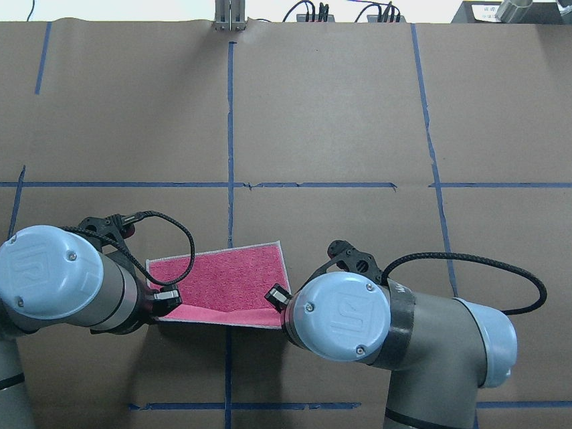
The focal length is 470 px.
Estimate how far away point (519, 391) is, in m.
0.767
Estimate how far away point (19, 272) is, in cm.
37.2
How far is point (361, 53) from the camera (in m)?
1.017
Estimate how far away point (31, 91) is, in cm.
97.1
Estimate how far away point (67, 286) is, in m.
0.371
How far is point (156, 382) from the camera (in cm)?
76.7
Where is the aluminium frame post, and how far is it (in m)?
(229, 15), 0.990 m
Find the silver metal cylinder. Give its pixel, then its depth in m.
(510, 11), 1.078 m
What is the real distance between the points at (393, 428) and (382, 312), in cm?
11.2
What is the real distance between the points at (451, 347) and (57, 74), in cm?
91.9
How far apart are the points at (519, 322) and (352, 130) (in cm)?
46.5
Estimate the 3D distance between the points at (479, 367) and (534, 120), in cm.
76.2
